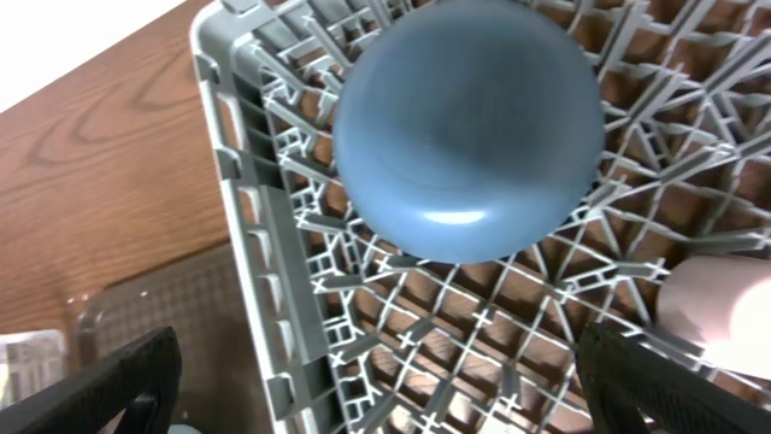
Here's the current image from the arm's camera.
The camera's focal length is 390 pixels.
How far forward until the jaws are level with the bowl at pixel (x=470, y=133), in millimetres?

Around 174 mm forward.

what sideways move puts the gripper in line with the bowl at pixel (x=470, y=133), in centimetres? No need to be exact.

Close to 5 cm to the right.

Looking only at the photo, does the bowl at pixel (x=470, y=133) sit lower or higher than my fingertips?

In the photo, the bowl at pixel (x=470, y=133) appears higher than the fingertips.

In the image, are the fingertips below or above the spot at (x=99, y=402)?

In the image, the fingertips are above the spot at (x=99, y=402).

